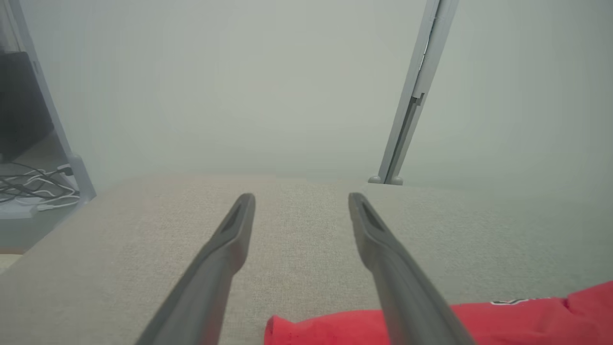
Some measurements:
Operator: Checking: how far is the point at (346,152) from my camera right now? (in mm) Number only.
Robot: 715
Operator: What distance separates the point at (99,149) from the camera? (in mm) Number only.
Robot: 697
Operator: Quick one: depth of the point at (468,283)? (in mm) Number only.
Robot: 255
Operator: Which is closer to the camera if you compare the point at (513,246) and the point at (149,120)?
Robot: point at (513,246)
